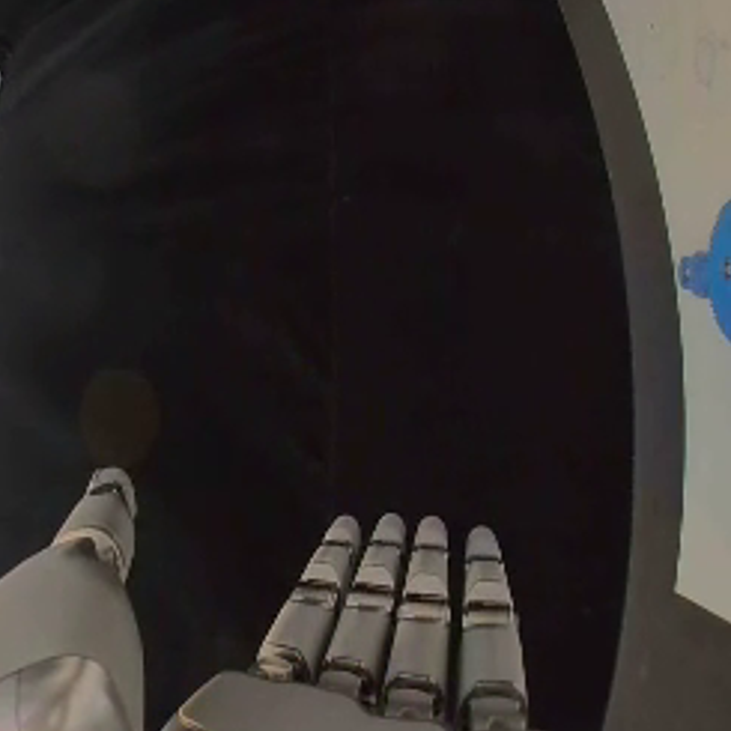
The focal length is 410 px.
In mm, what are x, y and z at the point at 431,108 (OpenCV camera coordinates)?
(119, -322, 617)

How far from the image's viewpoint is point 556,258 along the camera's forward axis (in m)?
0.551

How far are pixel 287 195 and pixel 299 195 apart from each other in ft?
0.067

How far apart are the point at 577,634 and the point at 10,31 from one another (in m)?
1.974

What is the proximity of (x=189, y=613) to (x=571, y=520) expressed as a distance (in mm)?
579

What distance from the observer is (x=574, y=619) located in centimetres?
47.0

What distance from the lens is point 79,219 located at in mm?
731

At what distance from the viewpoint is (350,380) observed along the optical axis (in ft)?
1.908

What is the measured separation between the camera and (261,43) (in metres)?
0.695

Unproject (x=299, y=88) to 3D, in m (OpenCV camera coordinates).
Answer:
(-0.091, -0.394, 0.665)

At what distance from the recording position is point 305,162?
2.111 feet

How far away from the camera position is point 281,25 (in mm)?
692

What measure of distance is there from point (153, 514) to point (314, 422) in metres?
0.321

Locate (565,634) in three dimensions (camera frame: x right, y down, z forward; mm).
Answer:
(280, 260, 468)

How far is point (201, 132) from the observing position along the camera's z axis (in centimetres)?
69.2

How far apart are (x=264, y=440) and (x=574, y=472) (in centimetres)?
43.9

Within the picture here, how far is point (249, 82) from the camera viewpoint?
68.7 centimetres

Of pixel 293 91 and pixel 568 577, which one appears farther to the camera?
pixel 293 91

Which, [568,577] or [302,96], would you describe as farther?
[302,96]

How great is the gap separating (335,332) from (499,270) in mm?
243
